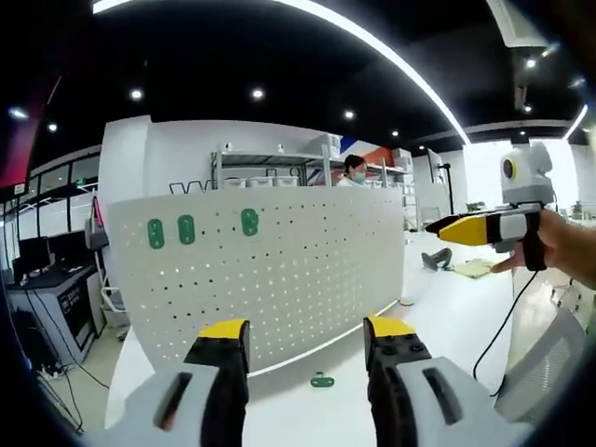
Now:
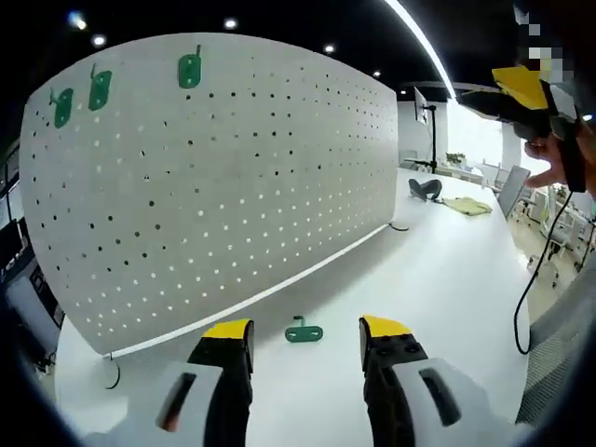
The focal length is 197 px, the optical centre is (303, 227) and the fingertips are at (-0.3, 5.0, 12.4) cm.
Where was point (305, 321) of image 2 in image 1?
[324, 375]
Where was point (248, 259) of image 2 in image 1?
[277, 331]
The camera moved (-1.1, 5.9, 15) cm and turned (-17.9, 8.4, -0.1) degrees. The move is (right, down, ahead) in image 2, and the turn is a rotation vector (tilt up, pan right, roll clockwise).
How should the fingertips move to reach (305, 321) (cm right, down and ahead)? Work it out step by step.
In image 1: (324, 375)
Lens distortion: too large to triangulate
Depth ~ 24.0 cm
Right of the camera ~ 0.3 cm
Down from the camera ~ 12.4 cm
From the fingertips = (right, down, depth) - fingertips = (0.3, 12.4, 24.0) - (-0.3, 5.0, 12.4) = (0.6, 7.4, 11.6) cm
Between the fingers? no
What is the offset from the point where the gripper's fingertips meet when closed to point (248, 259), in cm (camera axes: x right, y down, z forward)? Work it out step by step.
In image 1: (277, 331)
Lens distortion: too large to triangulate
Depth ~ 25.2 cm
Right of the camera ~ -7.3 cm
Down from the camera ~ 4.2 cm
From the fingertips = (right, down, depth) - fingertips = (-7.3, 4.2, 25.2) - (-0.3, 5.0, 12.4) = (-7.0, -0.8, 12.8) cm
Between the fingers? no
